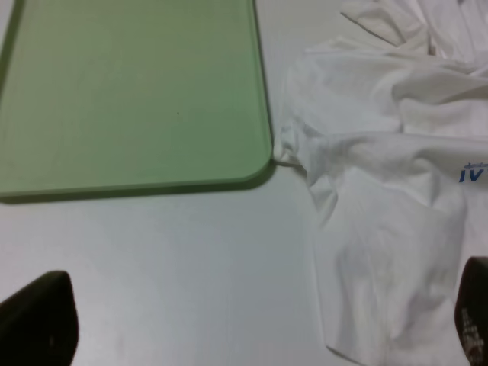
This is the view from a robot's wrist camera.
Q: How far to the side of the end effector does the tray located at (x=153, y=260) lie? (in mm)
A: 82 mm to the left.
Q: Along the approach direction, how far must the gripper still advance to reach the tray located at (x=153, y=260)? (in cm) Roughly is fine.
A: 23 cm.
